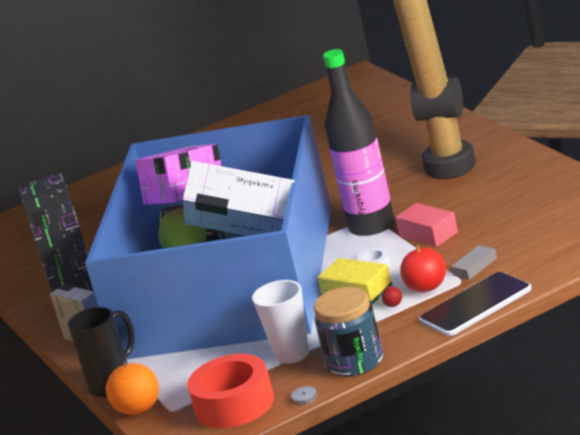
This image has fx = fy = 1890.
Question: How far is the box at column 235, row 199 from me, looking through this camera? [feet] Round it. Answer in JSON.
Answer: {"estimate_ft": 9}

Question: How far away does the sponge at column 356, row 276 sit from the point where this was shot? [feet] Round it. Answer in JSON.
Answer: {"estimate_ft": 9}

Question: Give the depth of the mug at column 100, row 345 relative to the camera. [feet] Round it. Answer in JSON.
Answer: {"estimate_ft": 9}

